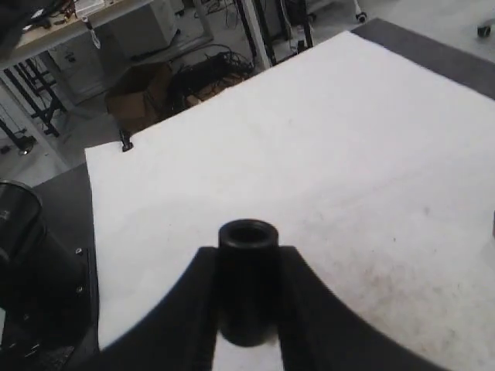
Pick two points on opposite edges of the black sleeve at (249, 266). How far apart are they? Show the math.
Real size ≈ 3.7 cm
Opposite edges: (249, 219), (249, 346)
Size in the image = 346 − 219 = 127 px
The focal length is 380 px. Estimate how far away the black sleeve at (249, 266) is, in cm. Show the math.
Distance = focal length × real size / size in the image = 380 × 3.7 / 127 = 11.1 cm
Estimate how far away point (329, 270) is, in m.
0.427
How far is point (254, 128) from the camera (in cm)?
66.9
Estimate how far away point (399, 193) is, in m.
0.475
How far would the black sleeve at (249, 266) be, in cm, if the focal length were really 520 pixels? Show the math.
Distance = focal length × real size / size in the image = 520 × 3.7 / 127 = 15.1 cm
